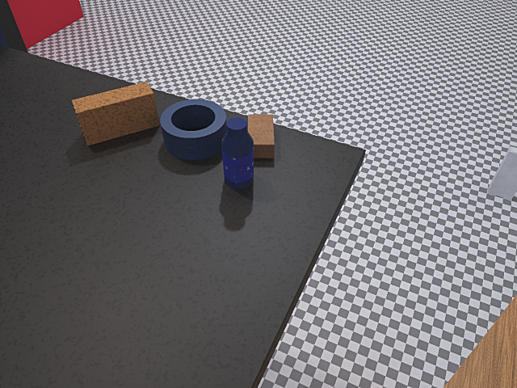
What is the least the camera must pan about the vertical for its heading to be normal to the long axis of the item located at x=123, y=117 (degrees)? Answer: 27
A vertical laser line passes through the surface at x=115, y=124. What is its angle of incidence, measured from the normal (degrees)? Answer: 90
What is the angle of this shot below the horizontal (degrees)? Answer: 46
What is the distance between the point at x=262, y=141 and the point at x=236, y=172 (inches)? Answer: 3.7
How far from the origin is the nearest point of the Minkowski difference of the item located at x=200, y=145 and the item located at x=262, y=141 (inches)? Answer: 1.5
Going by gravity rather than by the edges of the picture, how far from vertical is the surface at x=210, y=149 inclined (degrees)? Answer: 0
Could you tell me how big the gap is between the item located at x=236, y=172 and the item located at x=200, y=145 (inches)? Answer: 1.9
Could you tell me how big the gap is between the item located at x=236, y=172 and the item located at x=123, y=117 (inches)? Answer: 7.2
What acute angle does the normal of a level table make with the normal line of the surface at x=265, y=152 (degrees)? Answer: 90
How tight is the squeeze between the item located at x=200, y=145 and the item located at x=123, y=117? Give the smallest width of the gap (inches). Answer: 1.0
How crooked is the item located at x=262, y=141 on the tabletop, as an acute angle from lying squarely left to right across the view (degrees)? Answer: 90
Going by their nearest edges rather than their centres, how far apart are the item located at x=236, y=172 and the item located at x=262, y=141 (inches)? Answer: 1.1
